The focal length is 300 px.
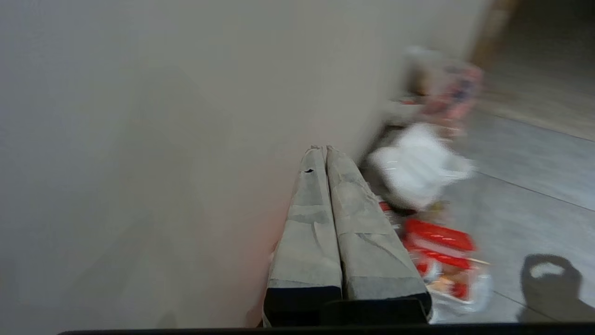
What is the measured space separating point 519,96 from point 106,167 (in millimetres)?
1588

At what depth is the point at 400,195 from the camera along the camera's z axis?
33.81 inches

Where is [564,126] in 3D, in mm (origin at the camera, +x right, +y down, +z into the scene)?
(1033, -177, 1167)

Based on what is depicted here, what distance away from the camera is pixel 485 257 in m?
0.812

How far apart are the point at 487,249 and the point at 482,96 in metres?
0.771

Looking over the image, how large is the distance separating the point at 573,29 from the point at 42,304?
253.9cm

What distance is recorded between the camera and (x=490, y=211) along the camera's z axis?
35.82 inches

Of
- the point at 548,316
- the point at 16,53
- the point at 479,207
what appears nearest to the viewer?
the point at 16,53

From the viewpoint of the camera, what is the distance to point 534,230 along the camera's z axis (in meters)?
0.862

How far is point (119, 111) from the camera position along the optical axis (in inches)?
8.65

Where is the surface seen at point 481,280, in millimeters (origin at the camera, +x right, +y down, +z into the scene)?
(464, 274, 763)

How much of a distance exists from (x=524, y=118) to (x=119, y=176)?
1.449 metres

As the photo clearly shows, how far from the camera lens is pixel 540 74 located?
1.435m

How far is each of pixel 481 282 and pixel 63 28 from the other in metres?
0.915

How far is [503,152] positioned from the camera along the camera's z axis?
3.553 ft

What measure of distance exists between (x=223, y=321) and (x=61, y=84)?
1.427 feet

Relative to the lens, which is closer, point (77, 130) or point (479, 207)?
point (77, 130)

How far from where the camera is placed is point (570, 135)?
1.132m

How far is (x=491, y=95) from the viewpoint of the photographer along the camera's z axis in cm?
132.8

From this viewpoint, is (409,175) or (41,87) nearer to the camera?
(41,87)

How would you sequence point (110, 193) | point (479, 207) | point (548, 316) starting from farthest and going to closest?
point (479, 207) → point (548, 316) → point (110, 193)

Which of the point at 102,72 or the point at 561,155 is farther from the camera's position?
the point at 561,155

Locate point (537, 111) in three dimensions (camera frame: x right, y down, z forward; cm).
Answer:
(98.5, -24.7, 123.8)
